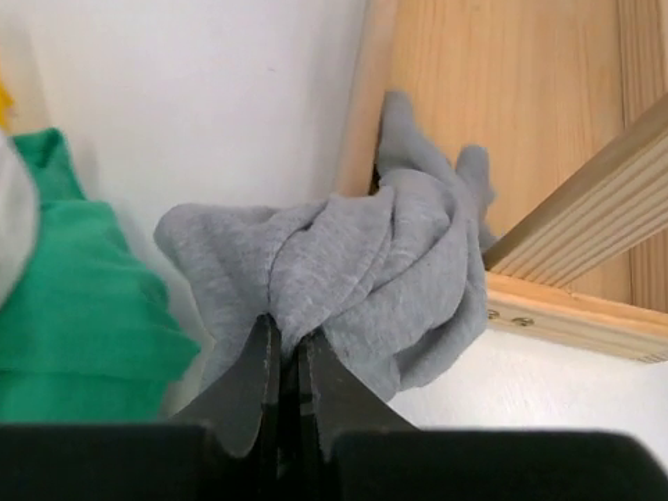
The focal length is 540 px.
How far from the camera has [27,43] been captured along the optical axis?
0.393 meters

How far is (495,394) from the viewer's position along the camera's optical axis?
1.175ft

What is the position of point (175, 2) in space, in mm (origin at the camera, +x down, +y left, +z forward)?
(-202, 129, 435)

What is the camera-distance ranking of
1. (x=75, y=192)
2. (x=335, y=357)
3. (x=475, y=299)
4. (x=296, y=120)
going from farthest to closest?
(x=296, y=120) → (x=75, y=192) → (x=475, y=299) → (x=335, y=357)

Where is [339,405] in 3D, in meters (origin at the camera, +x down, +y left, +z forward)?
(0.025, -0.001, 0.085)

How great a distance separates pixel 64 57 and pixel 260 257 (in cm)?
34.4

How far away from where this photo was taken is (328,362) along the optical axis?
107 millimetres

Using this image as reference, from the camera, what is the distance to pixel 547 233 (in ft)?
0.895

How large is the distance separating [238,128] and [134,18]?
5.07 inches

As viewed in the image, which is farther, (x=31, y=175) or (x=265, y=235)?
(x=31, y=175)

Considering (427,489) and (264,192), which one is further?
(264,192)

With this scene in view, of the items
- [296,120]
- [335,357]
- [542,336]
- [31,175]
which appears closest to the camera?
[335,357]

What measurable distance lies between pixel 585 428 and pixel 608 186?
199mm

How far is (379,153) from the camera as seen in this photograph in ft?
1.141

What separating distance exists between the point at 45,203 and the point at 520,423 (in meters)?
0.314

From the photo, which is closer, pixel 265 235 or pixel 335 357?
pixel 335 357

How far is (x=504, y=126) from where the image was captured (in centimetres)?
44.0

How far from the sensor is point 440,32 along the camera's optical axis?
46.7 centimetres

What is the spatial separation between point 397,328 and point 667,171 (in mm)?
139

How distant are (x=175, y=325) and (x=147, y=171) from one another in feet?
0.442

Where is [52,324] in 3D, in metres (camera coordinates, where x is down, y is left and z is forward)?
(0.034, 0.129, 0.239)

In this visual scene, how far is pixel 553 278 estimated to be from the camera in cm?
31.9

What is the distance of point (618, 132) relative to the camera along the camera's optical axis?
0.461m
